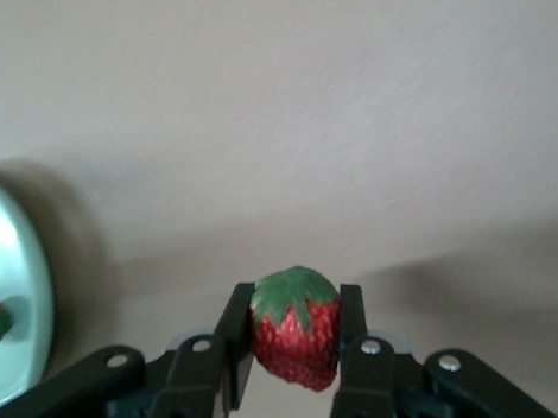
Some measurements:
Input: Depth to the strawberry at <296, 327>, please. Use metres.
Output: The depth of the strawberry at <296, 327> is 0.131 m.
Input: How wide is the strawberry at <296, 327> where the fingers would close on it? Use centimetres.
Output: From the image, the width of the strawberry at <296, 327> is estimated at 2.5 cm.
